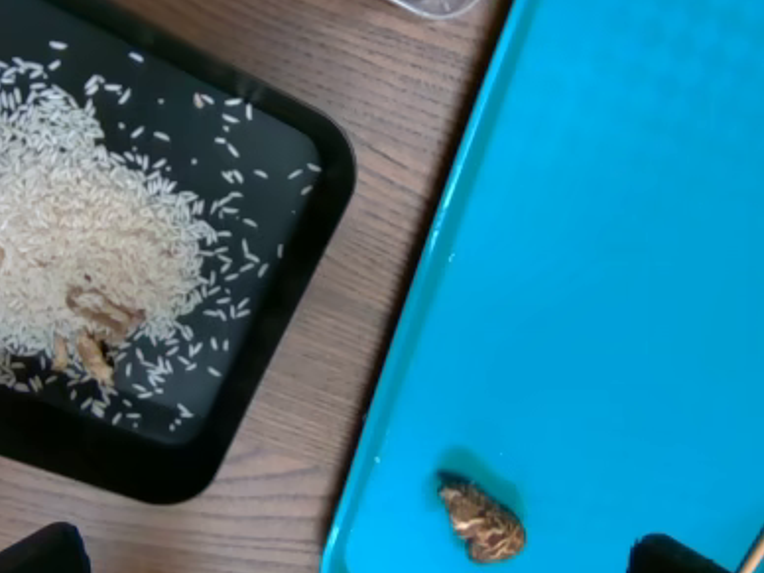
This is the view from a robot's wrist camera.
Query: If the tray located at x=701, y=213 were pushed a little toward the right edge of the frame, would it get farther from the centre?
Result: Yes
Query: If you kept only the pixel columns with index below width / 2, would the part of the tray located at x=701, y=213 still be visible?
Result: No
